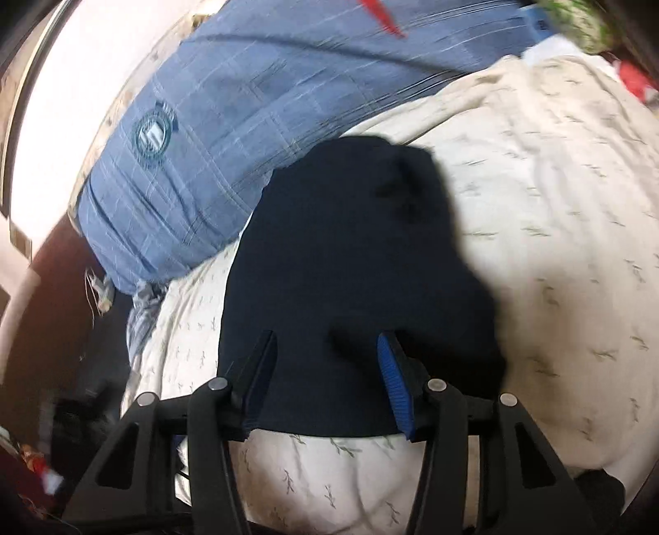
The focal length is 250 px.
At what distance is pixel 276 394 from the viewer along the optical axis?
168mm

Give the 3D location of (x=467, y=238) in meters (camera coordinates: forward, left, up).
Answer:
(0.191, -0.119, 0.029)

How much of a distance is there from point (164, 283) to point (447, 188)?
27.56 inches

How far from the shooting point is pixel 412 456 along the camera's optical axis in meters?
0.135

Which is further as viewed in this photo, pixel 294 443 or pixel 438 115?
pixel 438 115

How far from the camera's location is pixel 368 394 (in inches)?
5.49

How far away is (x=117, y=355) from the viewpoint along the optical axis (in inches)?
19.20

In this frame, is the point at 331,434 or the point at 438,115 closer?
the point at 331,434

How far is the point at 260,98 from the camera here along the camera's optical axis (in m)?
0.372

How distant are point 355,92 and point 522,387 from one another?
45.1 centimetres

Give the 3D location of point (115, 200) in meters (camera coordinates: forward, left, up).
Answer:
(0.486, 0.570, 0.194)

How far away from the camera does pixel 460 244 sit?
193 millimetres

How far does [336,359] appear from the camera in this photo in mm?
157

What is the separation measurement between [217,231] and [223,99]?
0.283 metres

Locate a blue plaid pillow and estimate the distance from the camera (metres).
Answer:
(231, 123), 0.399 metres

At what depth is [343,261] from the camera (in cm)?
18.7

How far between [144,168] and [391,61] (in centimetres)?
56.7

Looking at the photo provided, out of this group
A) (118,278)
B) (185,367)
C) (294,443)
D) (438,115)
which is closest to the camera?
(294,443)
